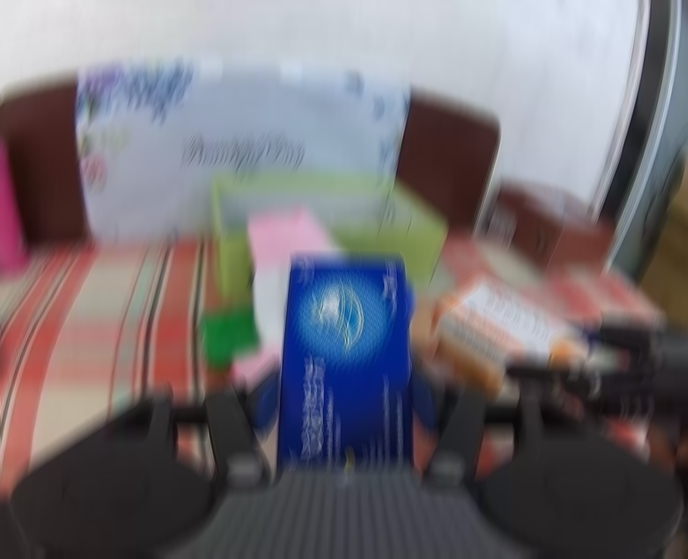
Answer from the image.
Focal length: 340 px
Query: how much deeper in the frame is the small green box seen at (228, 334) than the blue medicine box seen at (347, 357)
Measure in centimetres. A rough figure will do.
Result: 18 centimetres
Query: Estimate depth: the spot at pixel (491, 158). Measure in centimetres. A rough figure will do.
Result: 58 centimetres
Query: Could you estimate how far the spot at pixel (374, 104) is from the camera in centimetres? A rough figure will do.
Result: 46 centimetres
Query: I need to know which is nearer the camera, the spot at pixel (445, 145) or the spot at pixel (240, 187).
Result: the spot at pixel (240, 187)
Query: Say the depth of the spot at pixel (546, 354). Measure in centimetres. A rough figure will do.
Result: 20 centimetres
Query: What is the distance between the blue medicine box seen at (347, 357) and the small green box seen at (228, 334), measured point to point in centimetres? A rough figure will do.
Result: 21 centimetres
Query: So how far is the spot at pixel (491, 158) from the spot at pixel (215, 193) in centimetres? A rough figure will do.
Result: 49 centimetres
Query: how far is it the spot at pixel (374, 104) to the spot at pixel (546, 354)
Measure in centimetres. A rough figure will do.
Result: 41 centimetres
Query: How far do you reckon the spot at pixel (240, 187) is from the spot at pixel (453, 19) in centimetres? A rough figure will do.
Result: 44 centimetres
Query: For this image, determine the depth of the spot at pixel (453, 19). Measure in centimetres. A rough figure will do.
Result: 42 centimetres
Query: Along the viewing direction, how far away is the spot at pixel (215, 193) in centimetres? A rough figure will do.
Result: 40 centimetres
